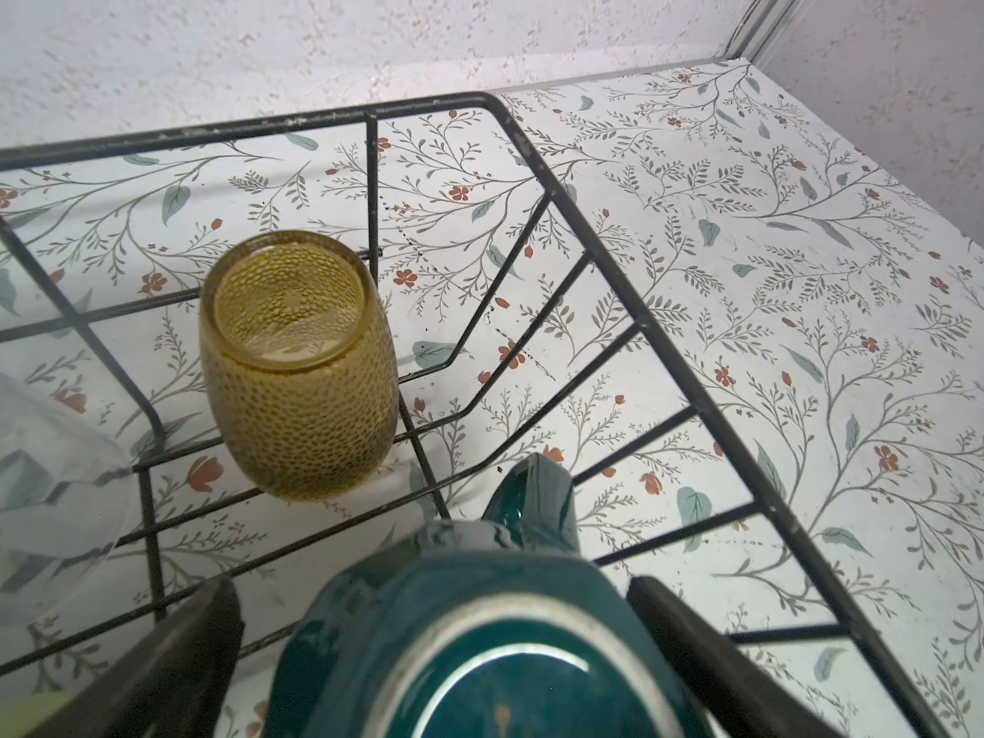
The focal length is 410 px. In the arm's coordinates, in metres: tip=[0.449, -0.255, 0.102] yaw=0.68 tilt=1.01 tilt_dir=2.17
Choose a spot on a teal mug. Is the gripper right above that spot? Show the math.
Teal mug: pixel (476, 644)
Where the gripper would land: (434, 604)
Offset right in the image ≈ 0.001 m
Offset up in the image ≈ -0.006 m
Image right, in the arm's axes = (cos(yaw), sin(yaw)) = (cos(0.68), sin(0.68)) = (0.778, 0.629)
Image up, in the arm's axes = (-sin(yaw), cos(yaw)) = (-0.629, 0.778)
Move = offset right × image right + offset up × image up = 0.001 × (0.778, 0.629) + (-0.006) × (-0.629, 0.778) = (0.005, -0.004) m
Target = tip + move = (0.449, -0.255) + (0.005, -0.004) = (0.454, -0.259) m
Distance to move = √(0.005² + (-0.004)²) = 0.006 m
Lined up (within 0.02 m)? 0.006 < 0.02, so yes
